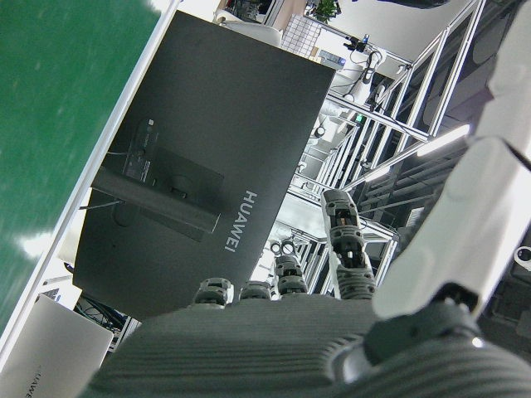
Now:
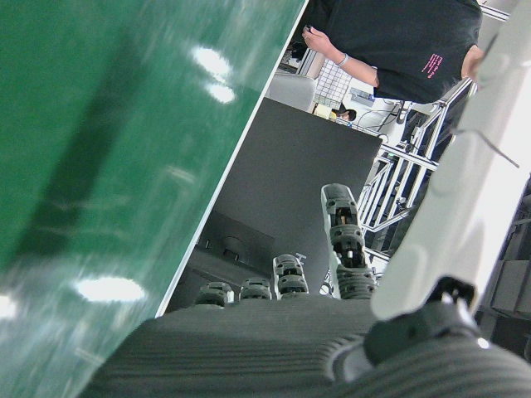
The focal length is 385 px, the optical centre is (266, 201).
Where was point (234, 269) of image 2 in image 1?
[180, 206]
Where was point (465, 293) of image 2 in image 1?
on the gripper
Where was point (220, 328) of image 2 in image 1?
on the gripper
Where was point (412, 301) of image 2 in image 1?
on the gripper
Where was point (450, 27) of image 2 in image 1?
out of view
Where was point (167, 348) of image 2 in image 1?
on the gripper
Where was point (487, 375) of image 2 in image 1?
on the gripper
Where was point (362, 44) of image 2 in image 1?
out of view
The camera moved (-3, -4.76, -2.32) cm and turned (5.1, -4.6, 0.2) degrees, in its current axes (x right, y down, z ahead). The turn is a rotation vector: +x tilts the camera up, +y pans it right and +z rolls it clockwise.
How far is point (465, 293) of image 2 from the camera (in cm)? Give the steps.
Same point in image 1: it moves with the camera, so can't triangulate
Depth by eye ≈ 7.0 cm
